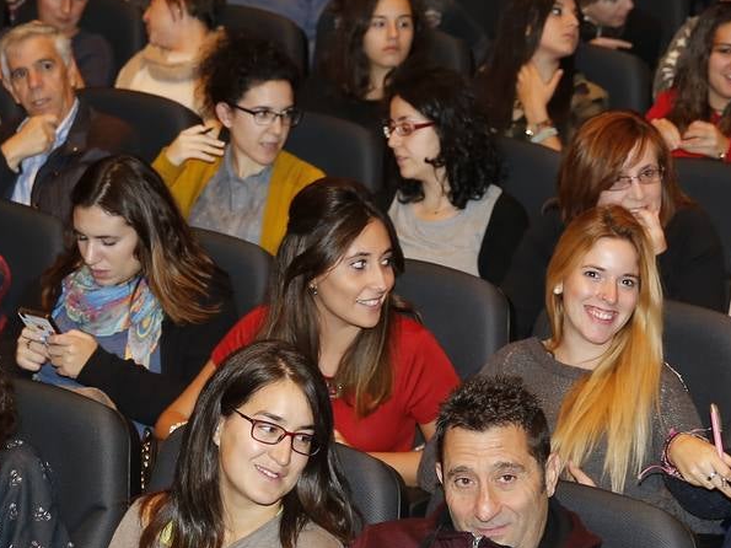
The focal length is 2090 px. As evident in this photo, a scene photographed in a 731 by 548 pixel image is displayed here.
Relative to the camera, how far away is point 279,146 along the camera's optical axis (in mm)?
4562

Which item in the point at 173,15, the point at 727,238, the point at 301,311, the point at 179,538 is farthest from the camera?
the point at 173,15

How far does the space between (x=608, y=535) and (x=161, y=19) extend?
10.3ft

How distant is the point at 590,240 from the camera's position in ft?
10.9

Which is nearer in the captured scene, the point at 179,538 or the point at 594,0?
the point at 179,538

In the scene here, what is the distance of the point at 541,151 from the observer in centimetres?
454

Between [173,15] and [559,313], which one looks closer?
[559,313]

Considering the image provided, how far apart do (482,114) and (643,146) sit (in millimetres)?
572

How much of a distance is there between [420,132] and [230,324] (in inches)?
29.6

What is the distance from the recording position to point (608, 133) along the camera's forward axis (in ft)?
13.1

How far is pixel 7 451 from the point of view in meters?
3.13

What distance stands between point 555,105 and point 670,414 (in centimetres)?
198

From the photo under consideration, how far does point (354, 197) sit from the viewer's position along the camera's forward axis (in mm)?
3546

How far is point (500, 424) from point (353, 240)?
0.81 meters

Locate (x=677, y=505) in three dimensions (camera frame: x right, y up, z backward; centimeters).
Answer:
(48, -36, -320)

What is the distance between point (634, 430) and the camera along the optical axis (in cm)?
320

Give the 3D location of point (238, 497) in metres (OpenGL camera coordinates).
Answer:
(-0.18, -0.31, -2.95)

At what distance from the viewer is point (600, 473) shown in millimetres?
3199

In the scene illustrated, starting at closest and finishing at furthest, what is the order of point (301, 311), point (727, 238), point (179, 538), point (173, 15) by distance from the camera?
point (179, 538)
point (301, 311)
point (727, 238)
point (173, 15)

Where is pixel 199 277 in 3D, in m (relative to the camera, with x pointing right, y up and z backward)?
(-0.30, -0.01, -3.83)

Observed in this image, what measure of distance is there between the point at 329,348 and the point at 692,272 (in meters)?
0.80

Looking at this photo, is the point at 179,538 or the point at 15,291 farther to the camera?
the point at 15,291

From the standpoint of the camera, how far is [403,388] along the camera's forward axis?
3515mm
